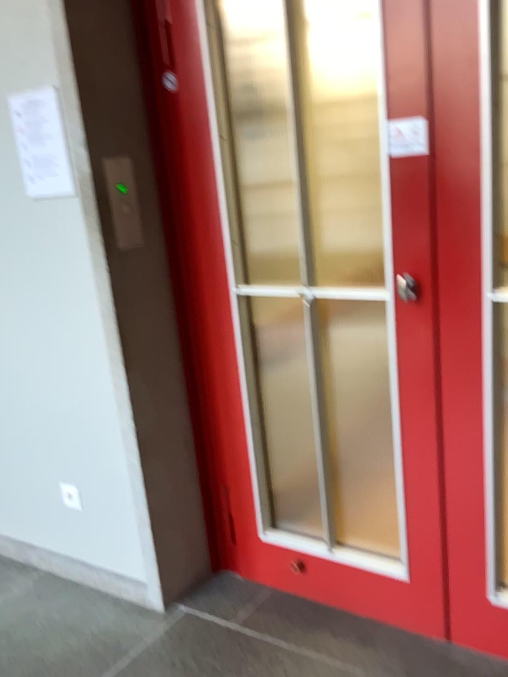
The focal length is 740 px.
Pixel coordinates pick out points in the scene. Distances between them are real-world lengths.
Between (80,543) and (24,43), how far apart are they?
1.72 meters

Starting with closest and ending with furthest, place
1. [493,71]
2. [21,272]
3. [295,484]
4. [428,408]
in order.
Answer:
1. [493,71]
2. [428,408]
3. [21,272]
4. [295,484]

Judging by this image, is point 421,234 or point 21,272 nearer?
point 421,234

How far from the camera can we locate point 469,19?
5.53 ft

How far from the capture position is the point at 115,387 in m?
2.32

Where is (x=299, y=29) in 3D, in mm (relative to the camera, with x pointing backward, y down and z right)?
(-1973, -810, 119)

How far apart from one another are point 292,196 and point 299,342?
52cm

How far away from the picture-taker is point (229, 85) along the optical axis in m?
2.47

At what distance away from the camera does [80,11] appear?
205 centimetres

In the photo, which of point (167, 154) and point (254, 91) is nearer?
point (167, 154)

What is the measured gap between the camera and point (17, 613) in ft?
8.46

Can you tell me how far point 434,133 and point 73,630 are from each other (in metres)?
1.92

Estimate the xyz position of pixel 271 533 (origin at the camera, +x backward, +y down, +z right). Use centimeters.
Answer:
(-251, 67, 6)

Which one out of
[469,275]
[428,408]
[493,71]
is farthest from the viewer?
[428,408]

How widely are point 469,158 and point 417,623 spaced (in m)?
1.38

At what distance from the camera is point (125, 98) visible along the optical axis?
85.9 inches

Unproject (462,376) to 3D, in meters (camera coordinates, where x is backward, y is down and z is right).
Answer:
(-1.91, 0.10, 0.54)

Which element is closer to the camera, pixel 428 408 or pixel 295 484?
pixel 428 408

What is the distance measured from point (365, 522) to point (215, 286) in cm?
122

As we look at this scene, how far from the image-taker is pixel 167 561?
247 cm

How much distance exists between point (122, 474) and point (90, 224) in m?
0.83

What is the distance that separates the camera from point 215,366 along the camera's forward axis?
94.2 inches

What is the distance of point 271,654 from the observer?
7.30ft
